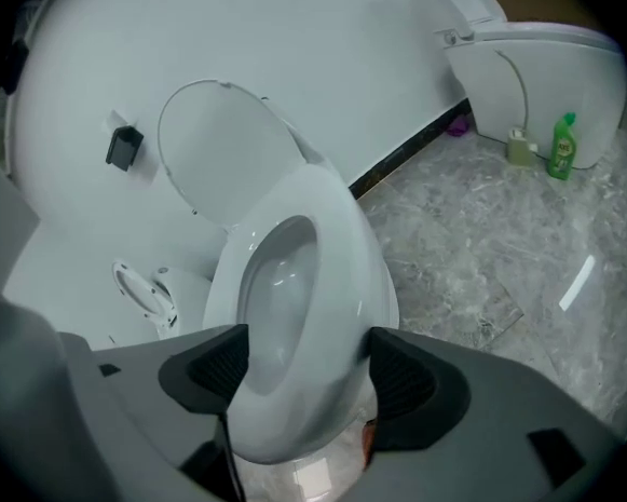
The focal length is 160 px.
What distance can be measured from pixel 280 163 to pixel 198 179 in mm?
240

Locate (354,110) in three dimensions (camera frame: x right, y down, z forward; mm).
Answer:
(176, -583, 543)

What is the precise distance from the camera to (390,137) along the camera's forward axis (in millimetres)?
636

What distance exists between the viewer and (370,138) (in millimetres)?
634

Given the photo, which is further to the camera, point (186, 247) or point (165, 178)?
point (186, 247)

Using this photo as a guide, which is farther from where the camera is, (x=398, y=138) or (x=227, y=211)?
(x=398, y=138)

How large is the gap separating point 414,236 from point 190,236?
1.098 meters

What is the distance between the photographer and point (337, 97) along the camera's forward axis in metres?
0.502

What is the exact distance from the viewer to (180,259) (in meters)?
0.880

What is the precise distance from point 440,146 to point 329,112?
575mm

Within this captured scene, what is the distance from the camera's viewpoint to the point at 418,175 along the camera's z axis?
636 millimetres

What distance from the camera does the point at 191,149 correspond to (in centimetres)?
32.5

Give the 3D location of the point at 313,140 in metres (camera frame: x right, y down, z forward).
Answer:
(0.003, -0.464, 0.608)

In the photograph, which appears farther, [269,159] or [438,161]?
[438,161]

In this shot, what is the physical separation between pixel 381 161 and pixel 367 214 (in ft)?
0.927

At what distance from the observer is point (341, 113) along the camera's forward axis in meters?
0.548

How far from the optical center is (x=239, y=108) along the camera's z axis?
11.20 inches

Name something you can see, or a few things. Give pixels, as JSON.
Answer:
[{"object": "seat", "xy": [332, 260]}]
